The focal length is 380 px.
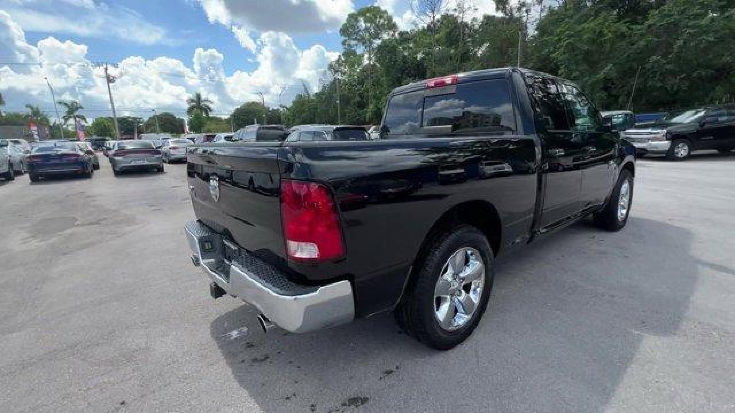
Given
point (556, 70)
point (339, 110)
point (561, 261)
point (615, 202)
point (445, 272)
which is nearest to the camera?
point (445, 272)

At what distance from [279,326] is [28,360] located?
218 cm

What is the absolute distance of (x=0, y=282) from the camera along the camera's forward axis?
4285mm

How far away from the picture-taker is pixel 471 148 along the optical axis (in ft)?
8.66

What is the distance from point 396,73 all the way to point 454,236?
4716 cm

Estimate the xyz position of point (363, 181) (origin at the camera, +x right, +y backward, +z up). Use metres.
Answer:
(-0.02, -2.04, 0.13)

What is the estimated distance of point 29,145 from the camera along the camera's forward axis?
19375 mm

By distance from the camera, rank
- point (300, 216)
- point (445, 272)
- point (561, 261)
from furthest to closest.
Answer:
point (561, 261), point (445, 272), point (300, 216)

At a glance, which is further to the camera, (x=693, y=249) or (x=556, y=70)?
(x=556, y=70)

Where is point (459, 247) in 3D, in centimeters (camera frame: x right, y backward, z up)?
(64, -264, -29)

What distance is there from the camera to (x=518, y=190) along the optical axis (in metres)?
3.12

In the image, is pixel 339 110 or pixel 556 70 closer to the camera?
pixel 556 70

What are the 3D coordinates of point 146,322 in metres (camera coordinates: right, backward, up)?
(-1.91, -3.28, -1.00)

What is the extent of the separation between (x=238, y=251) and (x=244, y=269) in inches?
13.4

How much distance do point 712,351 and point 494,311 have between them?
4.67ft

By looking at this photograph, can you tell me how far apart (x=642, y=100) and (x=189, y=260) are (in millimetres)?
27037

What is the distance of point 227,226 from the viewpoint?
271 centimetres

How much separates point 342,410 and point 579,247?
3684mm

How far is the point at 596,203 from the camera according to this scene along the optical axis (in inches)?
181

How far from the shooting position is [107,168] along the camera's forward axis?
18.8 m

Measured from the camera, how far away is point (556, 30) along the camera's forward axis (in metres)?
25.8

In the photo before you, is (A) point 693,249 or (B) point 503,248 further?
(A) point 693,249

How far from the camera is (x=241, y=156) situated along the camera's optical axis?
2.29 meters
